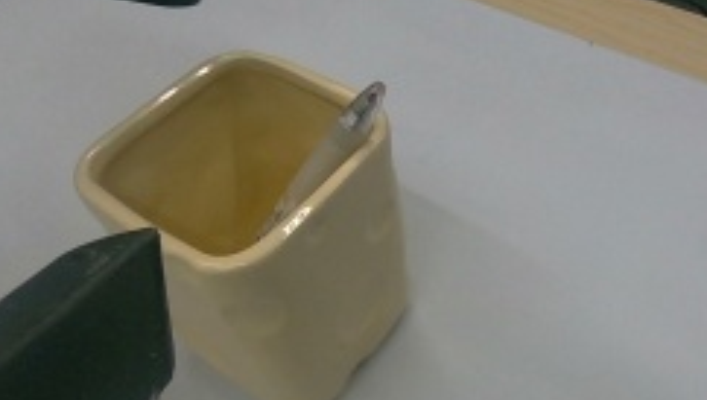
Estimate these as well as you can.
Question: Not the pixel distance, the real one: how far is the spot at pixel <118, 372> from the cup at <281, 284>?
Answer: 11.3 centimetres

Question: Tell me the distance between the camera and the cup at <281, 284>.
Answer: 18.7 centimetres

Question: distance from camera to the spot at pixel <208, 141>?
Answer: 24.9 centimetres

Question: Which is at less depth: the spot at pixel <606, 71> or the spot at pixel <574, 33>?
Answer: the spot at pixel <606, 71>

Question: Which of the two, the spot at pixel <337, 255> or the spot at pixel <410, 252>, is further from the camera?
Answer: the spot at pixel <410, 252>

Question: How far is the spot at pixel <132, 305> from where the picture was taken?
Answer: 7.7 centimetres

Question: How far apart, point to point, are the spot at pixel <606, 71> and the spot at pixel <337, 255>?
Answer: 24.8 centimetres

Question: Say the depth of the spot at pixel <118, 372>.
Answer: 7.5 centimetres

